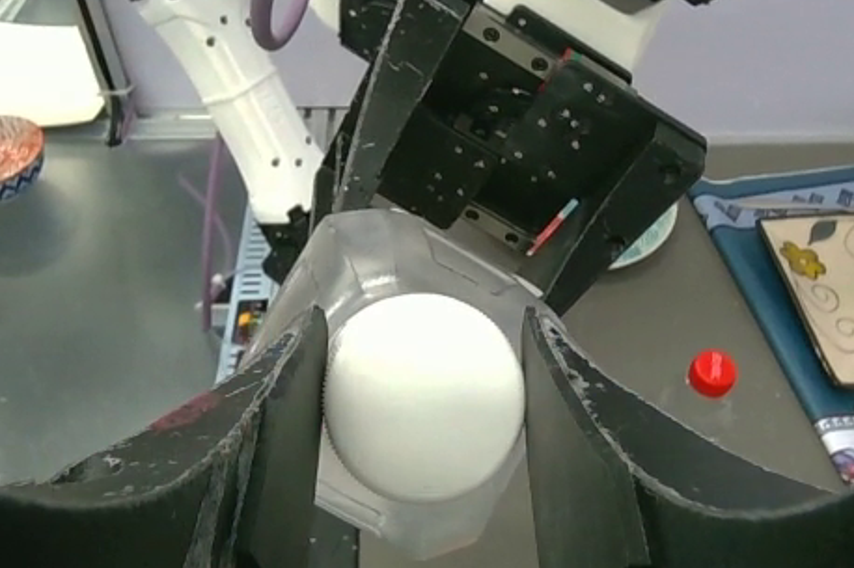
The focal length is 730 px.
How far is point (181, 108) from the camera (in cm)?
89.8
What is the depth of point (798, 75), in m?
0.916
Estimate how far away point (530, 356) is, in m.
0.139
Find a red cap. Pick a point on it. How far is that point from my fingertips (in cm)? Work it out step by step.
Where the fingertips would meet: pixel (428, 330), depth ≈ 14.9 cm
Red cap: pixel (709, 373), depth ≈ 48.8 cm
Ahead = object depth - fingertip depth = 48.8 - 14.9 = 33.9 cm
Right of the fingertips ≈ 17.9 cm
Down from the fingertips ≈ 7.5 cm
Distance = √(ahead² + right² + down²) = √(33.9² + 17.9² + 7.5²) = 39.1 cm
